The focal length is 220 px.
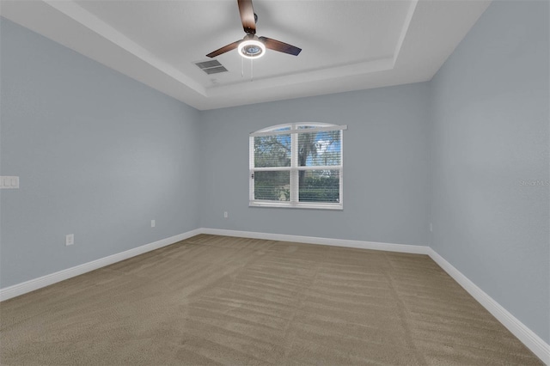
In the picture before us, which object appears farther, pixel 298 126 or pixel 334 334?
pixel 298 126

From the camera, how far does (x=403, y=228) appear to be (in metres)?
3.64

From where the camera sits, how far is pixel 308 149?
428 cm

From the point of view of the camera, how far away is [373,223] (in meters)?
3.78

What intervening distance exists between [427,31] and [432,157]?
181 cm

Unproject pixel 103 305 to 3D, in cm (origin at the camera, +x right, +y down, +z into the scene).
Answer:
(-156, 112, 203)

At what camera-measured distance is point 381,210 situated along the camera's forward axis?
375 centimetres

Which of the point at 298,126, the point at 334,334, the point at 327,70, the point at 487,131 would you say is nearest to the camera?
the point at 334,334

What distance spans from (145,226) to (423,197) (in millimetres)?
4489

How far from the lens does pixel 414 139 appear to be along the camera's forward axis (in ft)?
11.8

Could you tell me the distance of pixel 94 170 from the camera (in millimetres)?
2912

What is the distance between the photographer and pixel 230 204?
185 inches

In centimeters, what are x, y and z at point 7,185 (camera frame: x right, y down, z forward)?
(-258, 2, 215)

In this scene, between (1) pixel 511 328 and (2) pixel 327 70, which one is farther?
(2) pixel 327 70

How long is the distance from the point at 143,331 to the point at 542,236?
2.83m

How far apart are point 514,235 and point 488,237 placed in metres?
0.34

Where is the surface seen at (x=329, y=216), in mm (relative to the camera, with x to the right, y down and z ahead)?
(987, 599, 4031)

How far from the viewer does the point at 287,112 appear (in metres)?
4.30

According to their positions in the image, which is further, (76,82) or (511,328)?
(76,82)

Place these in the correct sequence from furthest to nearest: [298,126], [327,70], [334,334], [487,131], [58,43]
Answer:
[298,126] > [327,70] > [58,43] > [487,131] > [334,334]

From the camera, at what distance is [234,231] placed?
466 cm

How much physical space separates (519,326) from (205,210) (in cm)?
467

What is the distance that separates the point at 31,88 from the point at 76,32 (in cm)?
75
